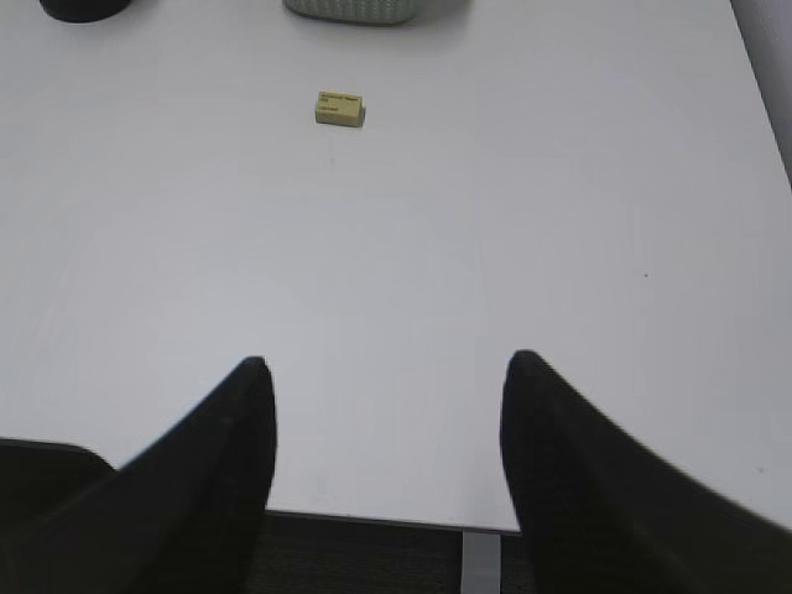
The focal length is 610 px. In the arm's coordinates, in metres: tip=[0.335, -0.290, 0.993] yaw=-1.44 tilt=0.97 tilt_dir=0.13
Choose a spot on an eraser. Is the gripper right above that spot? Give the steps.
Eraser: at (337, 108)
Spot straight below the gripper: (390, 546)
Error right in the picture ~ -0.034 m
Error up in the picture ~ 0.287 m
Picture right, in the arm's axes = (cos(yaw), sin(yaw)) = (cos(-1.44), sin(-1.44)) = (0.130, -0.991)
Picture up, in the arm's axes = (-sin(yaw), cos(yaw)) = (0.991, 0.130)
Move = error right * picture right + error up * picture up = -0.034 * (0.130, -0.991) + 0.287 * (0.991, 0.130) = (0.280, 0.071) m
Target = tip + move = (0.335, -0.290) + (0.280, 0.071) = (0.615, -0.219) m
Distance to move = sqrt(0.280**2 + 0.071**2) = 0.289 m
Lined up (within 0.02 m)? 0.289 >= 0.02, so no
